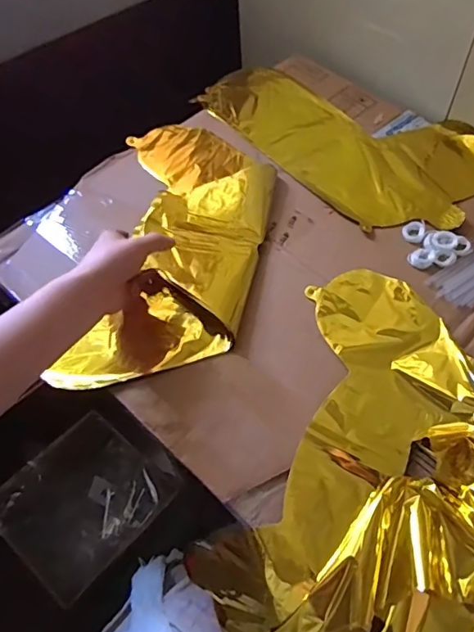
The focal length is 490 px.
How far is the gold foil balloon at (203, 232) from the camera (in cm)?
57.5
